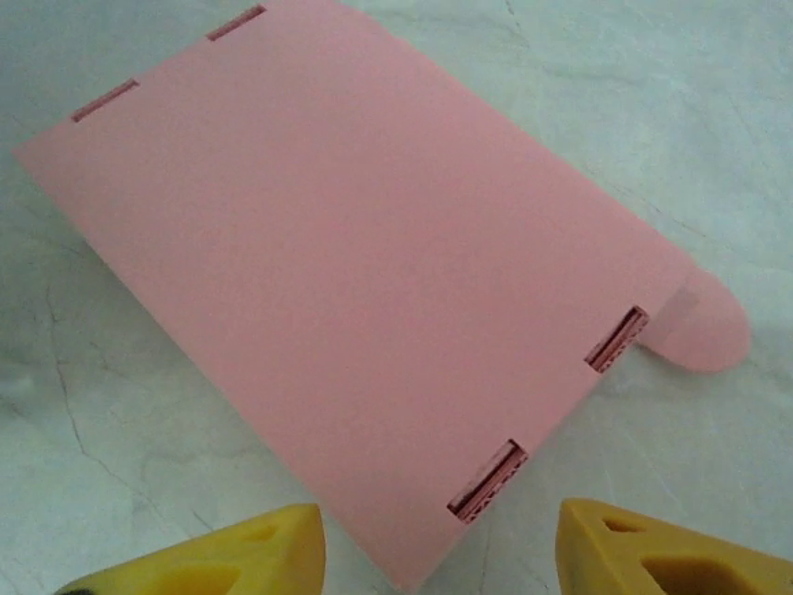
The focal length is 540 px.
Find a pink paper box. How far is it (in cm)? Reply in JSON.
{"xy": [397, 281], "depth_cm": 13.1}
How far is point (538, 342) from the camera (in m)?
0.126
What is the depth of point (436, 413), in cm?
11.8
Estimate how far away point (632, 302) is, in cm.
13.1
